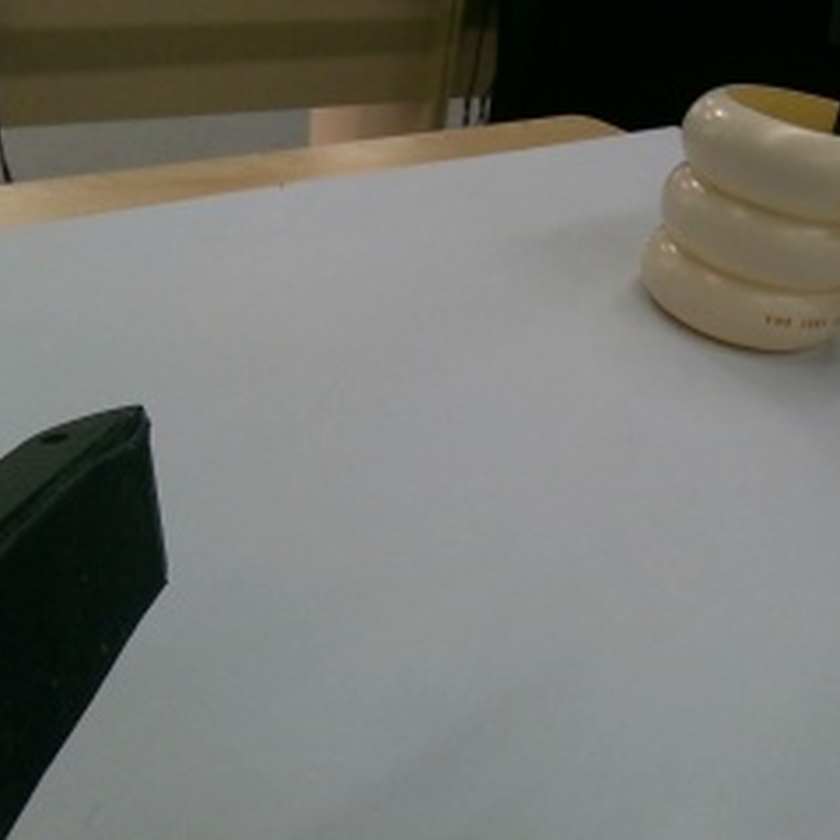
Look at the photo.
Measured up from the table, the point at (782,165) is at 3.4 inches.
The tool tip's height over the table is 3.8 inches.
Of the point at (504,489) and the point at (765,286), the point at (765,286) is higher.
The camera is 6.7 inches above the table.
